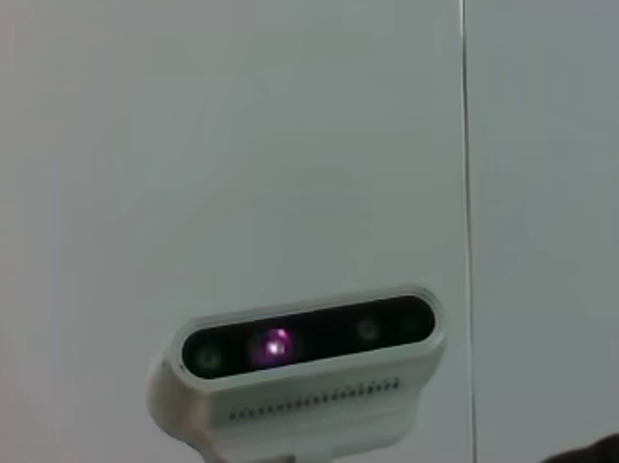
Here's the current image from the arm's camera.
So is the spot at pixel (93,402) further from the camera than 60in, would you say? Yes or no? No
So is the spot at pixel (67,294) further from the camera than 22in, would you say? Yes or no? Yes
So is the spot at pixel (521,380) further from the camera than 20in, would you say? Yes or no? Yes
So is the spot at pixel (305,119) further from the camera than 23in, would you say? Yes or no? Yes
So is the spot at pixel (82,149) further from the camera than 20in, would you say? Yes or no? Yes
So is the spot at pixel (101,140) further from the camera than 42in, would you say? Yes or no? No
